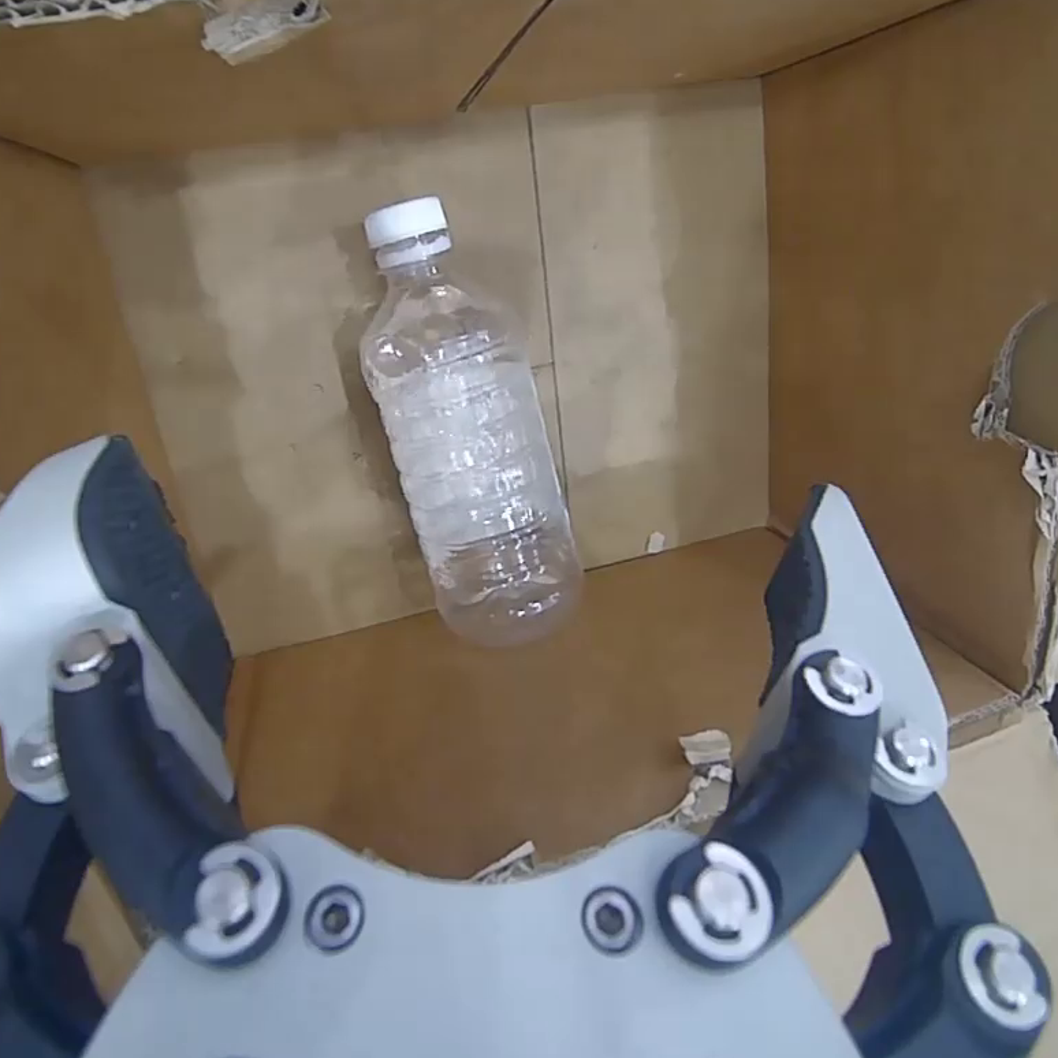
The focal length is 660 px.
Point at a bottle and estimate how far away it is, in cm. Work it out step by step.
Pixel: (464, 412)
Opposite edges: (393, 205), (532, 637)
Span in pixels = sqrt((532 - 393)^2 + (637 - 205)^2) = 454 px
True span ≈ 18.5 cm
Depth = focal length * true span / span in pixels = 660 * 18.5 / 454 = 26.9 cm
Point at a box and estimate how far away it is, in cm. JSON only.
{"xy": [898, 275], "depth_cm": 24.3}
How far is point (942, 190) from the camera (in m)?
0.217
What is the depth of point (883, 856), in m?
0.081
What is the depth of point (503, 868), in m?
0.185
